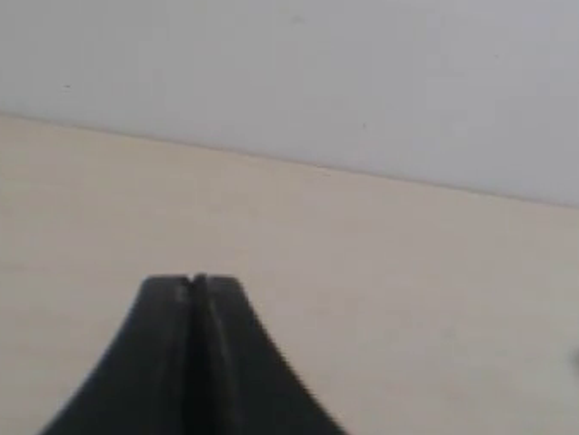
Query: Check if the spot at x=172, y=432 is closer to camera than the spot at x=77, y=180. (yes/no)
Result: yes
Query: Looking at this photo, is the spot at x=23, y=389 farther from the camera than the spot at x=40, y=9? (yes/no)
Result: no
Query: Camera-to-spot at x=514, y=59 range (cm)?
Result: roughly 70.6 centimetres
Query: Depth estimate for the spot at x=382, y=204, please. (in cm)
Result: roughly 69.8 centimetres
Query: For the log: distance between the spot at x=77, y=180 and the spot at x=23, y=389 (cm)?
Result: roughly 22.0 centimetres
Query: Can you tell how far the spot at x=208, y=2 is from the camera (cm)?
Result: roughly 64.1 centimetres
